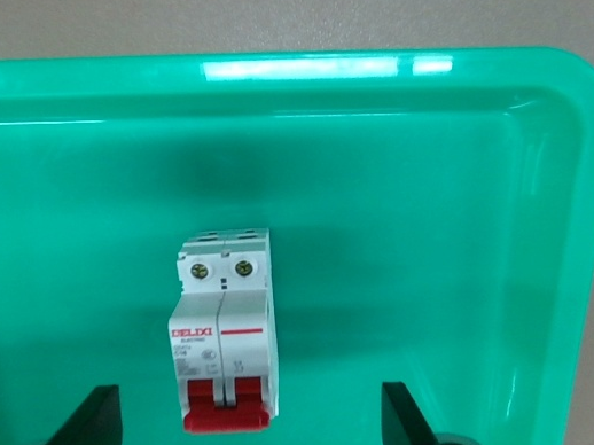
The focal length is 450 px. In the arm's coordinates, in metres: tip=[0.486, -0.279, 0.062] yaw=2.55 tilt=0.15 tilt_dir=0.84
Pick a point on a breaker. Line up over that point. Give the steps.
Breaker: at (223, 320)
Where the gripper would land: (252, 381)
Gap right in the picture ≈ -0.010 m
Gap up in the picture ≈ 0.026 m
Picture right, in the arm's axes = (cos(yaw), sin(yaw)) = (cos(2.55), sin(2.55)) = (-0.830, 0.558)
Picture up, in the arm's axes = (-sin(yaw), cos(yaw)) = (-0.558, -0.830)
Move = gap right × picture right + gap up × picture up = -0.010 × (-0.830, 0.558) + 0.026 × (-0.558, -0.830) = (-0.006, -0.027) m
New position = tip + move = (0.486, -0.279) + (-0.006, -0.027) = (0.480, -0.306) m
Length of the move = √((-0.006)² + (-0.027)²) = 0.028 m
Lined up to begin with (within 0.02 m)? 0.028 ≥ 0.02, so no
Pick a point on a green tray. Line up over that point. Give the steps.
Green tray: at (427, 185)
Where the gripper would land: (252, 381)
Gap right in the picture ≈ 0.079 m
Gap up in the picture ≈ 0.067 m
Picture right, in the arm's axes = (cos(yaw), sin(yaw)) = (cos(2.55), sin(2.55)) = (-0.830, 0.558)
Picture up, in the arm's axes = (-sin(yaw), cos(yaw)) = (-0.558, -0.830)
Move = gap right × picture right + gap up × picture up = 0.079 × (-0.830, 0.558) + 0.067 × (-0.558, -0.830) = (-0.103, -0.012) m
New position = tip + move = (0.486, -0.279) + (-0.103, -0.012) = (0.383, -0.291) m
Length of the move = √((-0.103)² + (-0.012)²) = 0.104 m
Lined up to begin with (within 0.02 m)? 0.104 ≥ 0.02, so no
